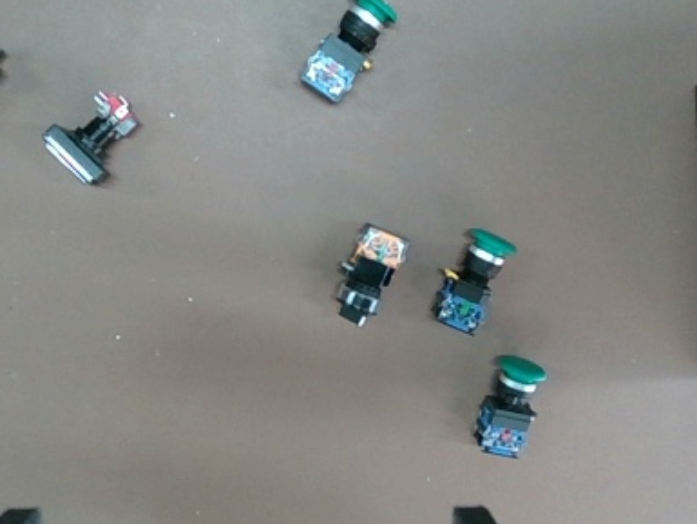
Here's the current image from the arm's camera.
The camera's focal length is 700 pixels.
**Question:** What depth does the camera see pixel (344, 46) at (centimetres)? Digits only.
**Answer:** 50.6

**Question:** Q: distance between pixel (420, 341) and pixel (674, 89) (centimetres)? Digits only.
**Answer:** 27.7

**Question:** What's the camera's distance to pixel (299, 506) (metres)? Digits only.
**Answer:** 0.599

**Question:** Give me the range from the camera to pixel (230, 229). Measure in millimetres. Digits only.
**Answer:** 547

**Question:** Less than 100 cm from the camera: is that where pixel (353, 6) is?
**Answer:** yes

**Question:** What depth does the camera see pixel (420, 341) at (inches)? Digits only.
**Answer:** 22.9

